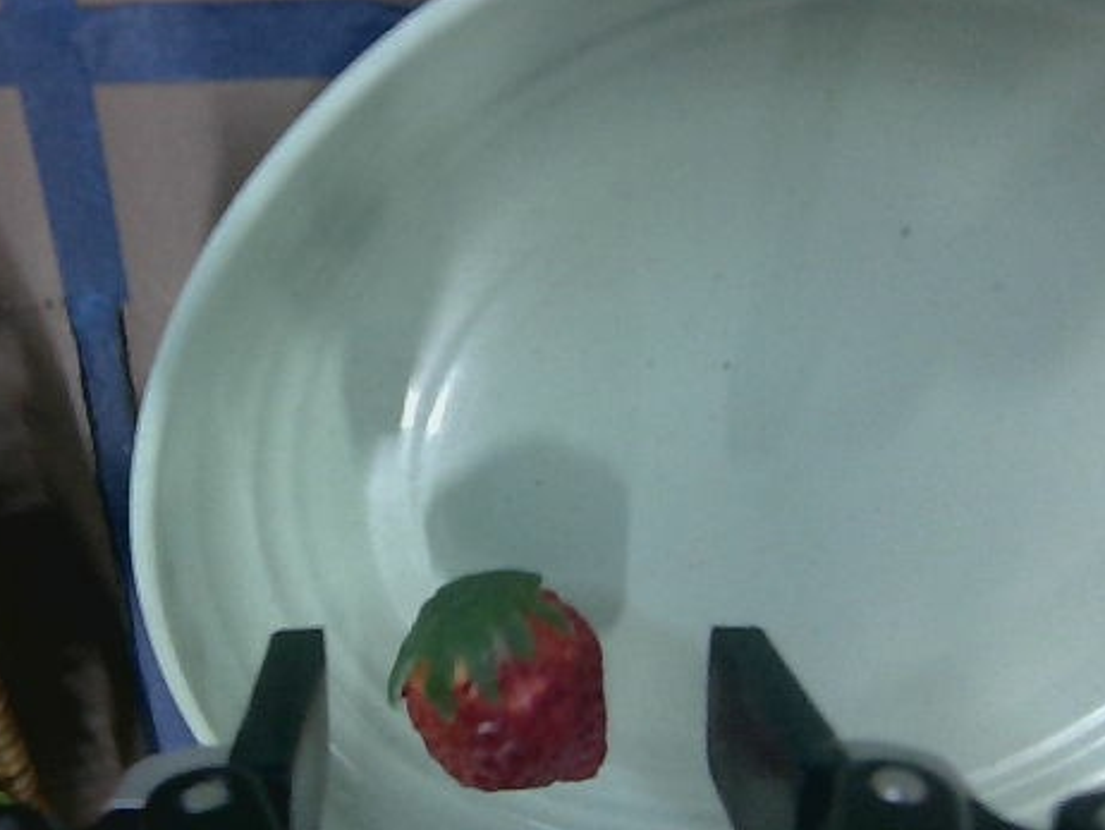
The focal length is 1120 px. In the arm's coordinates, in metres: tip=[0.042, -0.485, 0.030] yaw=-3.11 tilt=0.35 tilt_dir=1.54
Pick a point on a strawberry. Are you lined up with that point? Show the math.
Strawberry: pixel (498, 663)
Where the gripper would land: (519, 615)
Error right in the image ≈ -0.003 m
Error up in the image ≈ -0.005 m
Image right, in the arm's axes = (cos(yaw), sin(yaw)) = (cos(-3.11), sin(-3.11)) = (-1.000, -0.032)
Image up, in the arm's axes = (-sin(yaw), cos(yaw)) = (0.032, -1.000)
Move = error right · image right + error up · image up = -0.003 · (-1.000, -0.032) + (-0.005) · (0.032, -1.000) = (0.003, 0.005) m
Goal = tip + move = (0.042, -0.485) + (0.003, 0.005) = (0.045, -0.480) m
Distance to move = √(0.003² + 0.005²) = 0.006 m
Lined up (within 0.02 m)? 0.006 < 0.02, so yes
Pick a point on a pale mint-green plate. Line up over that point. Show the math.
Pale mint-green plate: pixel (721, 273)
Where the gripper would land: (519, 615)
Error right in the image ≈ 0.028 m
Error up in the image ≈ 0.051 m
Image right, in the arm's axes = (cos(yaw), sin(yaw)) = (cos(-3.11), sin(-3.11)) = (-1.000, -0.032)
Image up, in the arm's axes = (-sin(yaw), cos(yaw)) = (0.032, -1.000)
Move = error right · image right + error up · image up = 0.028 · (-1.000, -0.032) + 0.051 · (0.032, -1.000) = (-0.026, -0.052) m
Goal = tip + move = (0.042, -0.485) + (-0.026, -0.052) = (0.016, -0.537) m
Distance to move = √((-0.026)² + (-0.052)²) = 0.058 m
Already lined up (within 0.02 m)? 0.058 ≥ 0.02, so no
